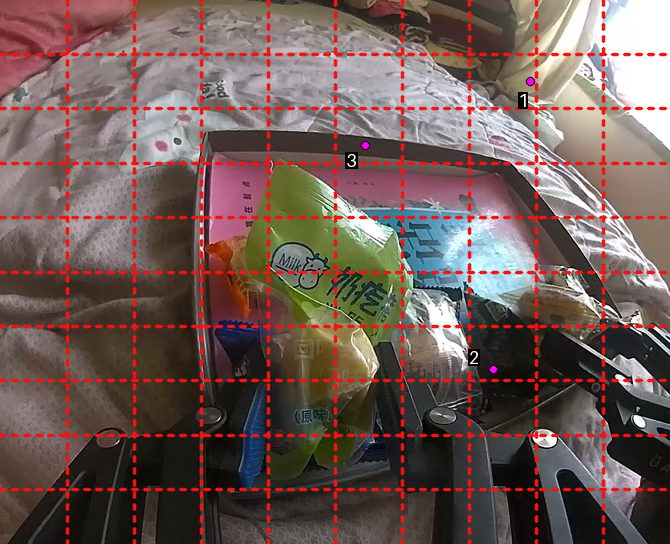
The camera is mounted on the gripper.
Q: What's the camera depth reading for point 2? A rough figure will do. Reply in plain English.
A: Estimated at 6 inches.
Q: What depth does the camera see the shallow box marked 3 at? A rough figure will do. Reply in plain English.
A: Roughly 11 inches.
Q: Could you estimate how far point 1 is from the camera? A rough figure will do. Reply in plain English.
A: Depth: 51 inches.
